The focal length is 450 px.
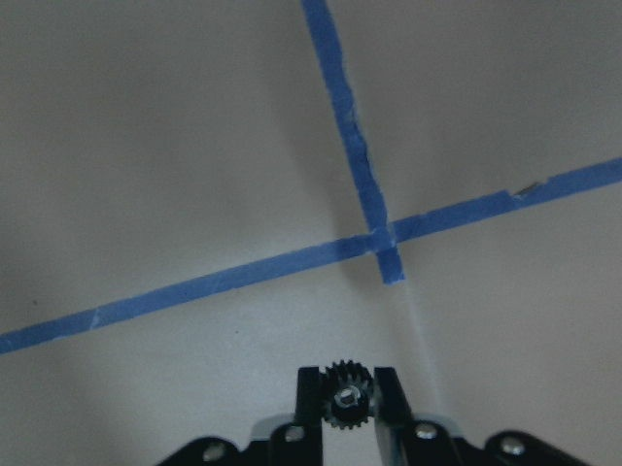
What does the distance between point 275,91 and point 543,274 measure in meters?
0.138

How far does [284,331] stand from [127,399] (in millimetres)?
89

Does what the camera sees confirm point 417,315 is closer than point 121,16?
No

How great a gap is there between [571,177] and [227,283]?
15.3cm

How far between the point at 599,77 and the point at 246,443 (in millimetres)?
228

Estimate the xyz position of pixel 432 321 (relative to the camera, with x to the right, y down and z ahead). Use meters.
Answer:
(0.055, 0.040, 0.206)

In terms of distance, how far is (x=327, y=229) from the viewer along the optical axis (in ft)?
0.642

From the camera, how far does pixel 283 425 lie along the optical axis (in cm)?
11.5

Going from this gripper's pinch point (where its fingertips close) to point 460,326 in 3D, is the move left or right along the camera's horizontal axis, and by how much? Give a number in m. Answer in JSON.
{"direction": "right", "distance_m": 0.055}

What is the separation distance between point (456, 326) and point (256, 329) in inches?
3.62

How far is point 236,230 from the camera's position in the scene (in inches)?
7.78

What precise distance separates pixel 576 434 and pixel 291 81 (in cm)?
21.4

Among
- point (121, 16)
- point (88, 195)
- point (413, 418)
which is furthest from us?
point (88, 195)

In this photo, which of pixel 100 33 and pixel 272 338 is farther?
pixel 272 338

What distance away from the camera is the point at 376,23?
172mm

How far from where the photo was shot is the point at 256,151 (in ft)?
0.615

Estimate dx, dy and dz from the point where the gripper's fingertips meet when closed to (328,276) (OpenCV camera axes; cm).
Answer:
(-0.5, -3.8, 4.2)

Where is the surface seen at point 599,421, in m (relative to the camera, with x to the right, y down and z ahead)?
(0.138, 0.091, 0.217)

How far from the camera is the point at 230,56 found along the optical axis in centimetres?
17.7

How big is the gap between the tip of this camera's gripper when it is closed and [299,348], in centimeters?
5.6

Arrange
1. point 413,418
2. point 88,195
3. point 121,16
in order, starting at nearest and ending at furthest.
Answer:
point 413,418
point 121,16
point 88,195

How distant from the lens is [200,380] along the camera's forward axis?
22.0cm

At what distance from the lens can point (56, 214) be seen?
19.9 cm

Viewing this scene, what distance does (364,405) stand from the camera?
0.155m

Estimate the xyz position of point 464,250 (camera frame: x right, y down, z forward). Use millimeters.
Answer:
(65, 8, 196)

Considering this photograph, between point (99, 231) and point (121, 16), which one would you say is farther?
point (99, 231)

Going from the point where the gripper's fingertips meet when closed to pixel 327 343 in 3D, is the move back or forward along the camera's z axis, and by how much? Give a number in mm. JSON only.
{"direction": "forward", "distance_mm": 51}
